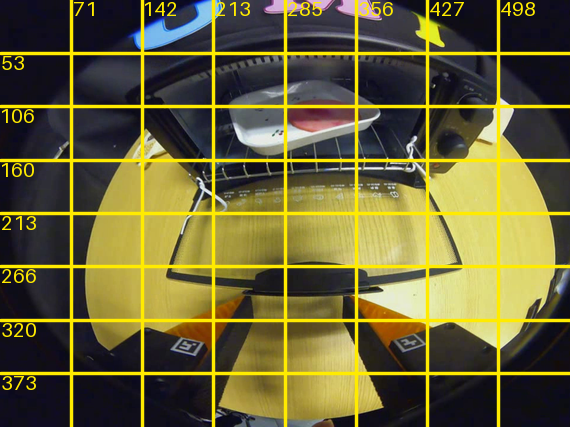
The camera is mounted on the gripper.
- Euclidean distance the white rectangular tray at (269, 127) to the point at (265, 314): 21.9 cm
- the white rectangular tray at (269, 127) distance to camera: 17.7 cm
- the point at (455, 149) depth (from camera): 13.1 cm
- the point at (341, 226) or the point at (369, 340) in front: The point at (369, 340)
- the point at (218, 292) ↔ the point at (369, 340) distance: 17.1 cm
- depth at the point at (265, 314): 17.6 cm
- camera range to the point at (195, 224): 23.1 cm
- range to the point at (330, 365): 14.2 cm
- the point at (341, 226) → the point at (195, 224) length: 17.8 cm
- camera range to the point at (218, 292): 19.4 cm
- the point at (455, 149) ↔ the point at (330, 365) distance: 29.8 cm
